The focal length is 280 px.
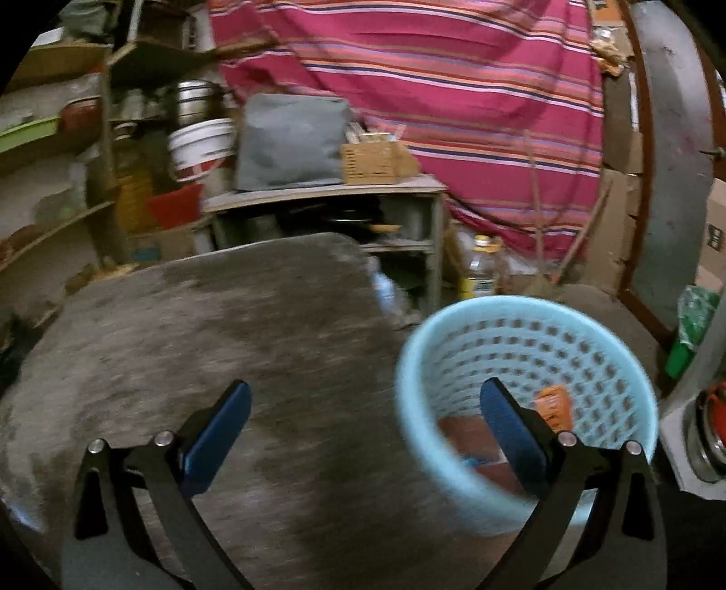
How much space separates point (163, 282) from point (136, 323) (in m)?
0.131

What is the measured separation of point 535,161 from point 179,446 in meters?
1.446

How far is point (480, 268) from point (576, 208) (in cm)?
74.2

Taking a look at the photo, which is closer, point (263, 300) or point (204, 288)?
point (263, 300)

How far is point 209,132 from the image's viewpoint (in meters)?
0.832

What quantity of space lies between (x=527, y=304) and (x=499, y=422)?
246 millimetres

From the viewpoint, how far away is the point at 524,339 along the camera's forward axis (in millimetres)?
303

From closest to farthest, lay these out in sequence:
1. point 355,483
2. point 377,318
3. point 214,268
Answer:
point 355,483, point 377,318, point 214,268

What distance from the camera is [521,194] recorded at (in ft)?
3.588

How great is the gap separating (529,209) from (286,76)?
125.6 centimetres

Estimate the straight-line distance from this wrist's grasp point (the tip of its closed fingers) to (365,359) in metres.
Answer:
0.112

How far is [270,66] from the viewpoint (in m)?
0.827

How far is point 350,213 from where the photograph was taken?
0.893 meters

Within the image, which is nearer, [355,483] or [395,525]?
[395,525]

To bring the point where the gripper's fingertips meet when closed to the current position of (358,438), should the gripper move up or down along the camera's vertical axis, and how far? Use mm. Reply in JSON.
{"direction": "down", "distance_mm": 59}

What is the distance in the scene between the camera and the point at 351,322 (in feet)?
0.946

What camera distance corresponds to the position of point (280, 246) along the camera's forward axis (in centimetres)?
50.9

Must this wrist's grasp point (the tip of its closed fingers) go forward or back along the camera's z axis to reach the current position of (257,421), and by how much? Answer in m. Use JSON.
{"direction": "forward", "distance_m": 0.060}

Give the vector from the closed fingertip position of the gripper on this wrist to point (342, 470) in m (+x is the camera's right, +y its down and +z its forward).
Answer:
(-0.015, 0.073, 0.024)

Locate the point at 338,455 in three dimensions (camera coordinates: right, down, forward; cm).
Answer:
(-1.7, 10.4, 16.3)

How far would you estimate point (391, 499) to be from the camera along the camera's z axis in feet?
0.439

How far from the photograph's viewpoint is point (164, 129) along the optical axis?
839 mm

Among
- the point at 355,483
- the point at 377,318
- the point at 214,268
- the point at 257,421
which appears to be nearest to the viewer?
the point at 355,483

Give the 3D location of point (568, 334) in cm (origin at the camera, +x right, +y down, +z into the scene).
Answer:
(24.2, 4.3, 26.5)

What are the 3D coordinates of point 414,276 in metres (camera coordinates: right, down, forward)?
(0.204, -0.088, 1.127)

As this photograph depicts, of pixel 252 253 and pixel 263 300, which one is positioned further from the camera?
pixel 252 253

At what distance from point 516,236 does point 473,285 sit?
42.5 centimetres
